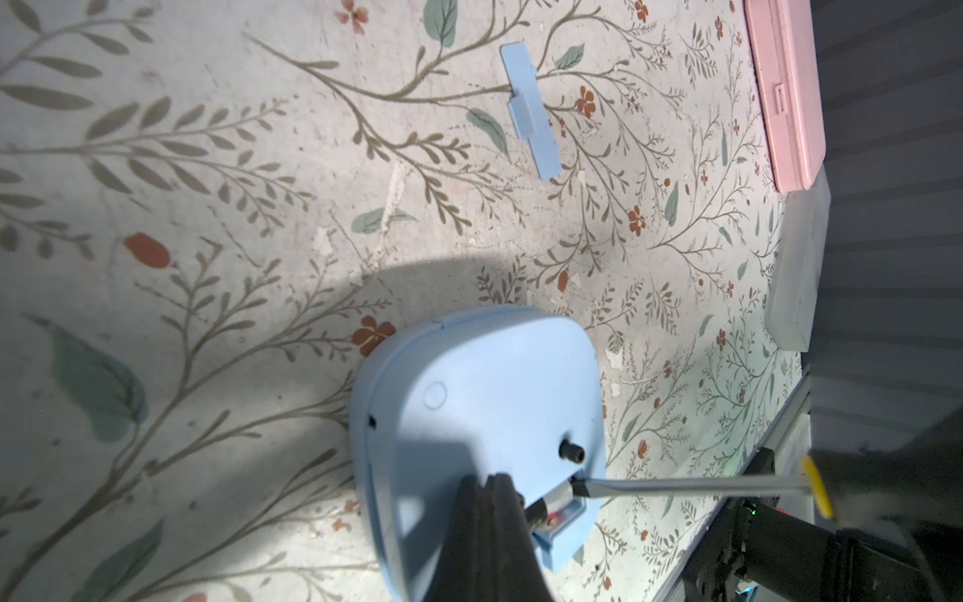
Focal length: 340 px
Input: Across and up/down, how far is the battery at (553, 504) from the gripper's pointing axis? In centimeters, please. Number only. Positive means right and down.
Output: 2.5, 2.0
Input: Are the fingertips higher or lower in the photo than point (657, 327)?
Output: lower
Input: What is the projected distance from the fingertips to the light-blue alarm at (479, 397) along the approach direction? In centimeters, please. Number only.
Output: 0.9
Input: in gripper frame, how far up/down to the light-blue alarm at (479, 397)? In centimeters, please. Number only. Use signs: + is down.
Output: -2.4
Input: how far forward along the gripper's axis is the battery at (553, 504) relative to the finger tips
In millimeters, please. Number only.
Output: 10
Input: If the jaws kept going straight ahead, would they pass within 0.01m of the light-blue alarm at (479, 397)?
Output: no
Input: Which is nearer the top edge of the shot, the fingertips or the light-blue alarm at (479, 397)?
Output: the light-blue alarm at (479, 397)
